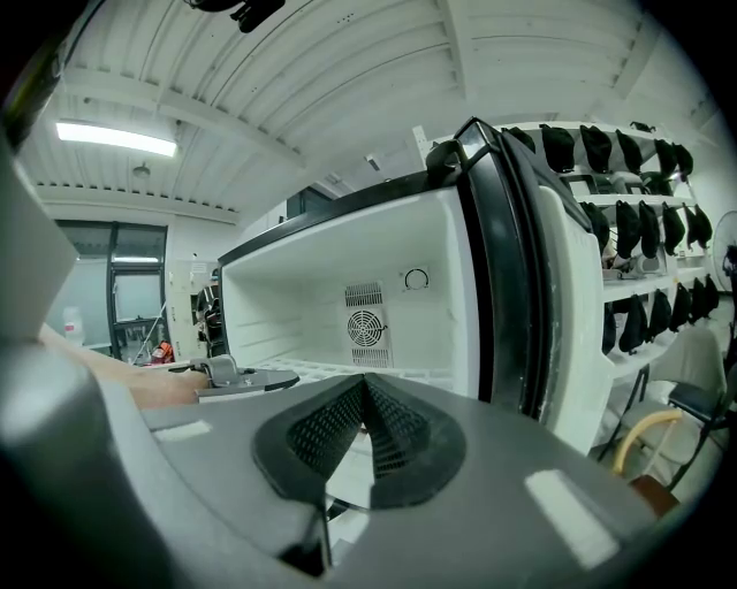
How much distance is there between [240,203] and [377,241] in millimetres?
3756

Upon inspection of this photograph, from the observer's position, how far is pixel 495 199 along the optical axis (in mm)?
89

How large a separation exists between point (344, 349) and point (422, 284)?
253 millimetres

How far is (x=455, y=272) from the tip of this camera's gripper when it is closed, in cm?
12.5

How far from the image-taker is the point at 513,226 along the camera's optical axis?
8.3cm

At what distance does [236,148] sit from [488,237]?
9.348ft

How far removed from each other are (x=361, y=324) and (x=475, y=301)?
316mm

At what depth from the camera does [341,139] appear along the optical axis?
1.716 meters

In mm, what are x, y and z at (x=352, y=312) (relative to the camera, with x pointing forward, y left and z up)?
(431, 33, -54)

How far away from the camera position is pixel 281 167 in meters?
2.008

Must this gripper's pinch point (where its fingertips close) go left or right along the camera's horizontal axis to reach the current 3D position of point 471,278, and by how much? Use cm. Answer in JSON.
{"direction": "right", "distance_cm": 9.8}

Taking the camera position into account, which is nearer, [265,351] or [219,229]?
[265,351]

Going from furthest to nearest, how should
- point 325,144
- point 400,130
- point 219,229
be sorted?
point 219,229 → point 325,144 → point 400,130

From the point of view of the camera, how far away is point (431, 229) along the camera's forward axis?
199 mm

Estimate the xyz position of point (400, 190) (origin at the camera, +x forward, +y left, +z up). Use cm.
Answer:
(15.6, -3.3, 9.9)

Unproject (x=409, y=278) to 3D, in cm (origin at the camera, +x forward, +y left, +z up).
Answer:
(37.8, -9.6, 2.6)

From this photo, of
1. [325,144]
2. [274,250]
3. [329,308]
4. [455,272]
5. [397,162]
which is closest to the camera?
[455,272]

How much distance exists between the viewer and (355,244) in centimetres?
24.5

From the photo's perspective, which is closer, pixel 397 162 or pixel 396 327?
pixel 396 327

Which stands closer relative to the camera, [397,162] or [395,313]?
[395,313]

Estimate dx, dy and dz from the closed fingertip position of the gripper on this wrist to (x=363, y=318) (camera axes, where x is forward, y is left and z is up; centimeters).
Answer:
(31.4, 0.0, -1.4)

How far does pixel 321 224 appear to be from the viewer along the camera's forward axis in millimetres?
194

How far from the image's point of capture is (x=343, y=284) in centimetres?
43.6

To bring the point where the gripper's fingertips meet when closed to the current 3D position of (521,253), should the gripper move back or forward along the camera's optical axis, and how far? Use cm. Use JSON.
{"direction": "back", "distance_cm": 2.5}

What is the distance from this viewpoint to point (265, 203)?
2.681 m

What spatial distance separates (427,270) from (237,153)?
9.217 feet

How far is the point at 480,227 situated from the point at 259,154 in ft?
9.271
